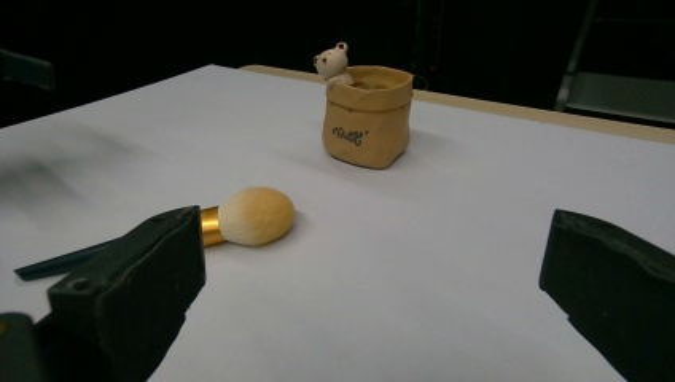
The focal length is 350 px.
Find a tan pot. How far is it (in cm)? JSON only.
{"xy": [366, 129], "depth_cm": 30.4}
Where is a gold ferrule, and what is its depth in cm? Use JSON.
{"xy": [212, 236], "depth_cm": 24.5}
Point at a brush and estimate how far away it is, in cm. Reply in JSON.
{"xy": [247, 222], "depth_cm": 23.7}
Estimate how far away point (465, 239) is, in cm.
24.0
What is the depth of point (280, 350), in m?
0.183
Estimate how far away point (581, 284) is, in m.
0.072
